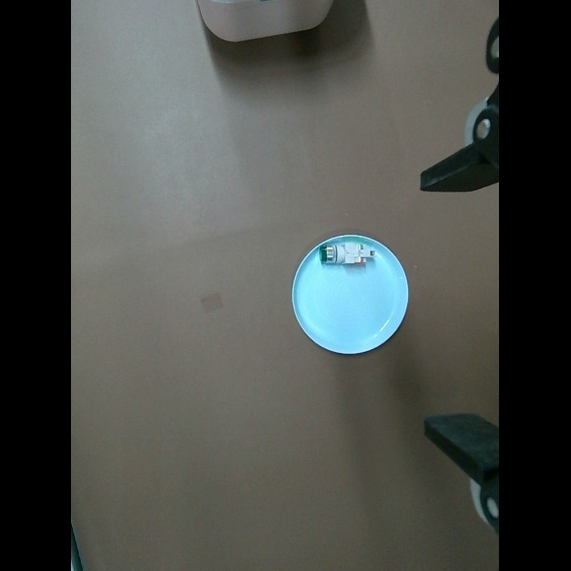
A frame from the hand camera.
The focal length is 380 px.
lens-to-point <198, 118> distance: 57.0 centimetres
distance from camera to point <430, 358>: 61.8 centimetres
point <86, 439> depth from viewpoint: 57.7 centimetres
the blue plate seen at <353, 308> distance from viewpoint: 60.0 centimetres
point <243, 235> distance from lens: 58.4 centimetres
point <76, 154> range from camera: 55.7 centimetres
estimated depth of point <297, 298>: 59.0 centimetres
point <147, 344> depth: 57.9 centimetres
